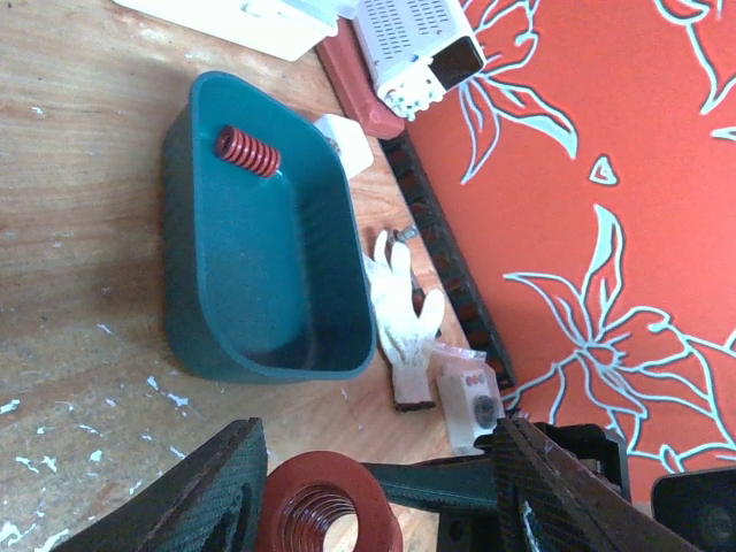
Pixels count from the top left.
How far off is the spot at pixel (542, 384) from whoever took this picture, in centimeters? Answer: 71.0 centimeters
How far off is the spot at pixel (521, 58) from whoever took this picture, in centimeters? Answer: 64.8 centimeters
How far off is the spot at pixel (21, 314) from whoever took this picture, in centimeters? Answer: 24.0 centimeters
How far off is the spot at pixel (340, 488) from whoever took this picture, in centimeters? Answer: 9.8 centimeters
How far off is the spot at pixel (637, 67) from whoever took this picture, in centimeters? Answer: 57.6 centimeters
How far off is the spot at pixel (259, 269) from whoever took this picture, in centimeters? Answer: 38.8 centimeters
